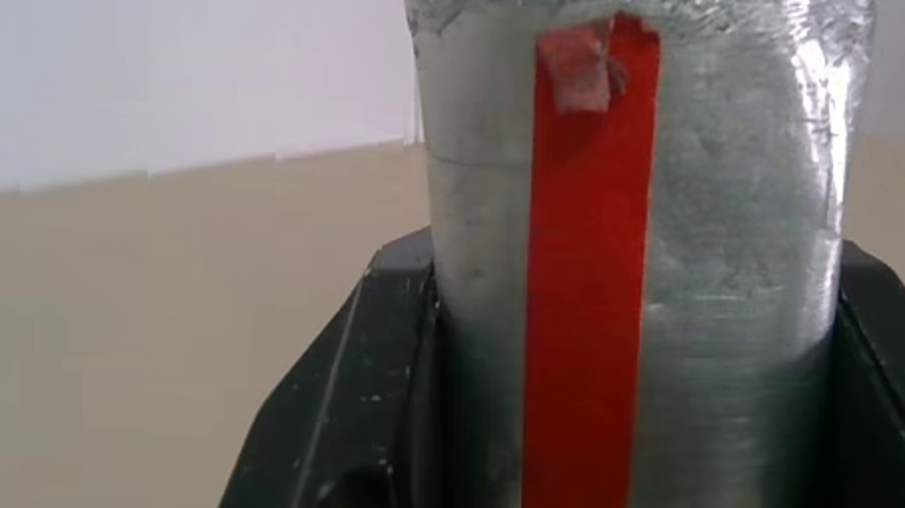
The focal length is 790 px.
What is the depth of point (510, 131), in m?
0.063
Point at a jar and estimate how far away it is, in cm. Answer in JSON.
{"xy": [640, 261], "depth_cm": 6.2}
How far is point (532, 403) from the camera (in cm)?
6.4
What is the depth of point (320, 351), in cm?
6.8
